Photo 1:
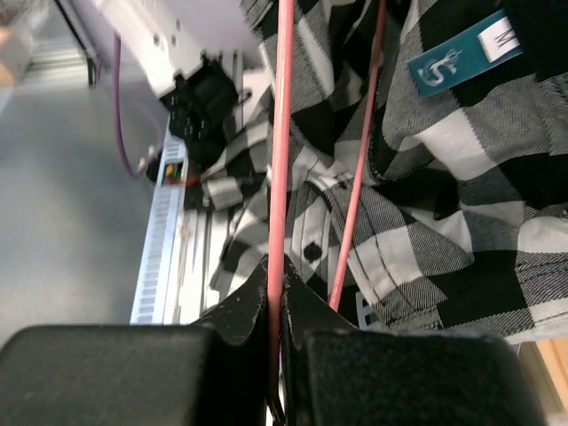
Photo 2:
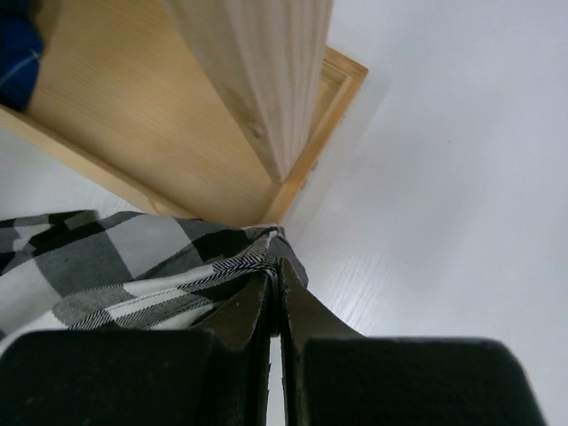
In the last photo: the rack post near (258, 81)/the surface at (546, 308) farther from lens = the surface at (546, 308)
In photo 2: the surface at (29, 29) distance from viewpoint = 38.0 cm
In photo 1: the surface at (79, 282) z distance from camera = 42.6 cm
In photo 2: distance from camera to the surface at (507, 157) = 39.1 cm
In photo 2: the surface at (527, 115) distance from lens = 39.0 cm
